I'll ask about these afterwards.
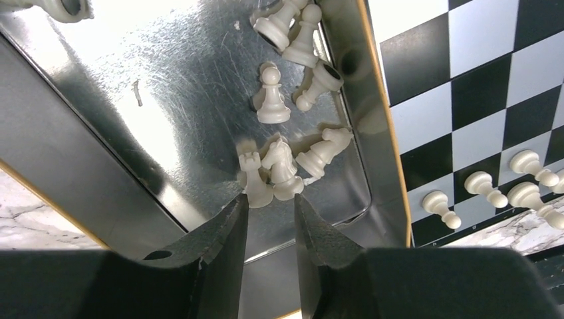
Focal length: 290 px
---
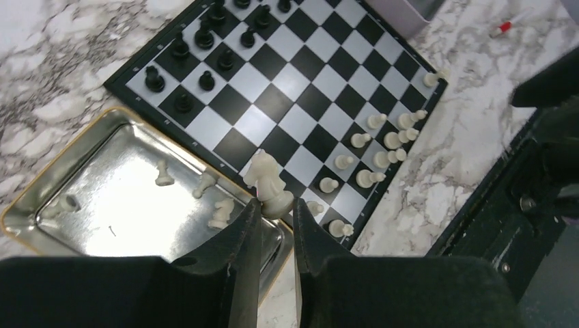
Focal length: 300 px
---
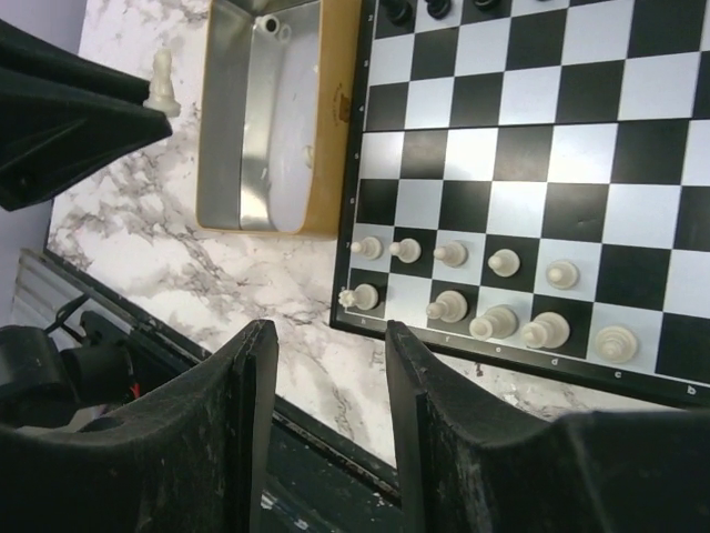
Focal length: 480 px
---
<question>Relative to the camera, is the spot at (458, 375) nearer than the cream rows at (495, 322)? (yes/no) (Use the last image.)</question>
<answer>Yes</answer>
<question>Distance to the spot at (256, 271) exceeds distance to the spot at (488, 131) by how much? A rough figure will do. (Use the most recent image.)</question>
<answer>Around 127 millimetres</answer>
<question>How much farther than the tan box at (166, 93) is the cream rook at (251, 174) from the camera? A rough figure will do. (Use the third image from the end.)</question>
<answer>Around 25 millimetres</answer>
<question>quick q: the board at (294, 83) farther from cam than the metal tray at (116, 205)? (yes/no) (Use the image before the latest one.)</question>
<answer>Yes</answer>
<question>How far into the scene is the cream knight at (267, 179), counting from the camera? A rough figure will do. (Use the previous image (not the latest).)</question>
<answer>Around 137 millimetres</answer>
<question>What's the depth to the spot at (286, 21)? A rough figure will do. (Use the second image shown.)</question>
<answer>Around 321 millimetres</answer>
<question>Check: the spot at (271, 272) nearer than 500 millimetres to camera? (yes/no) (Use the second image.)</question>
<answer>Yes</answer>
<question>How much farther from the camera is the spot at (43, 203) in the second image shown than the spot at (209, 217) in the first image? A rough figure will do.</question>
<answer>65 millimetres</answer>
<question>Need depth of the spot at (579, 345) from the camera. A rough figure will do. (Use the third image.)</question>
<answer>Around 261 millimetres</answer>
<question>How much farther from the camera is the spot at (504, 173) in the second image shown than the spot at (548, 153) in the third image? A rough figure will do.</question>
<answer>148 millimetres</answer>
